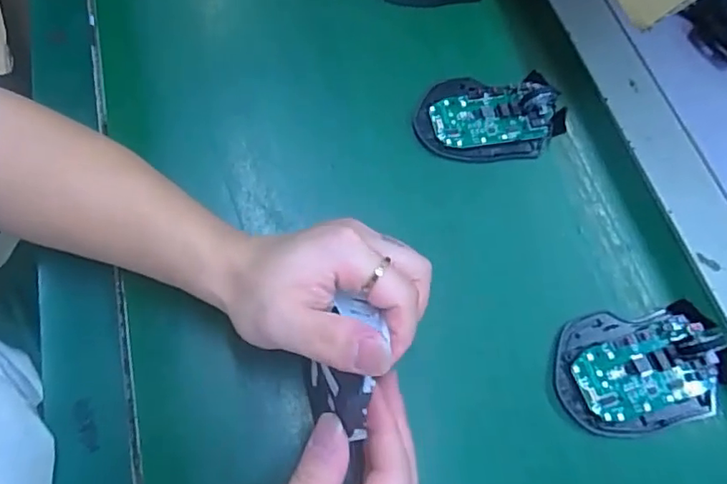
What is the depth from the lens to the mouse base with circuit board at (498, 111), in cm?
43.7
